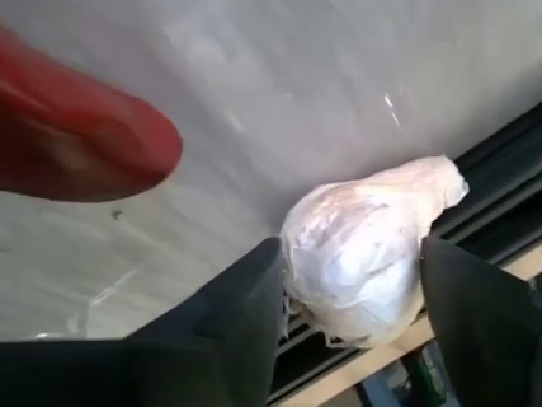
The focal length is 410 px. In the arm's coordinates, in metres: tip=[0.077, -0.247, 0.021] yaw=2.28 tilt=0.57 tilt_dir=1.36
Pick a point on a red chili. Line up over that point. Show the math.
Red chili: at (22, 115)
Spot straight below the gripper: (360, 254)
Offset right in the image ≈ -0.055 m
Offset up in the image ≈ 0.058 m
Image right, in the arm's axes = (cos(yaw), sin(yaw)) = (cos(2.28), sin(2.28)) = (-0.651, 0.759)
Image up, in the arm's axes = (-sin(yaw), cos(yaw)) = (-0.759, -0.651)
Move = offset right × image right + offset up × image up = -0.055 × (-0.651, 0.759) + 0.058 × (-0.759, -0.651) = (-0.008, -0.080) m
New position = tip + move = (0.077, -0.247) + (-0.008, -0.080) = (0.069, -0.327) m
Distance to move = √((-0.008)² + (-0.080)²) = 0.080 m
Lined up to begin with (within 0.02 m)? 0.080 ≥ 0.02, so no
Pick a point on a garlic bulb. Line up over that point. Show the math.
Garlic bulb: at (366, 249)
Spot straight below the gripper: (360, 254)
Offset right in the image ≈ -0.001 m
Offset up in the image ≈ 0.009 m
Image right, in the arm's axes = (cos(yaw), sin(yaw)) = (cos(2.28), sin(2.28)) = (-0.651, 0.759)
Image up, in the arm's axes = (-sin(yaw), cos(yaw)) = (-0.759, -0.651)
Move = offset right × image right + offset up × image up = -0.001 × (-0.651, 0.759) + 0.009 × (-0.759, -0.651) = (-0.006, -0.007) m
New position = tip + move = (0.077, -0.247) + (-0.006, -0.007) = (0.071, -0.254) m
Distance to move = √((-0.006)² + (-0.007)²) = 0.009 m
Lined up to begin with (within 0.02 m)? 0.009 < 0.02, so yes
